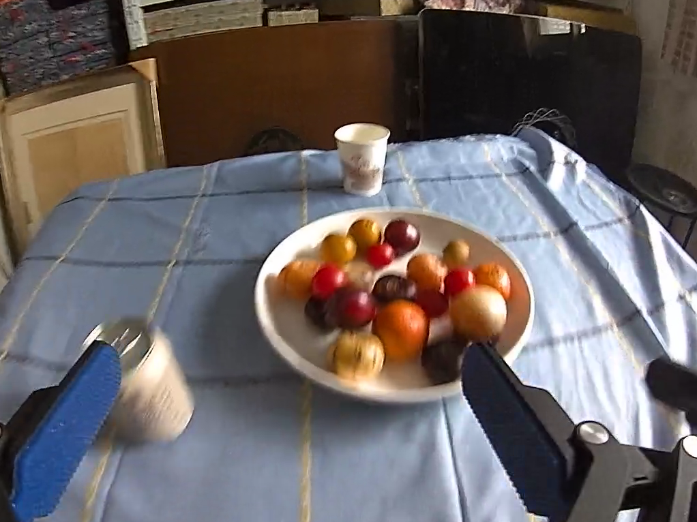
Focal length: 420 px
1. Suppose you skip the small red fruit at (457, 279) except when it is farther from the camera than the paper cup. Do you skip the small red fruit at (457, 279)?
yes
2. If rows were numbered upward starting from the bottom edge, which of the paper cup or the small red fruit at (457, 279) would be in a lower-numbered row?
the small red fruit
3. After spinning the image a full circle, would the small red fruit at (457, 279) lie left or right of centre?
right
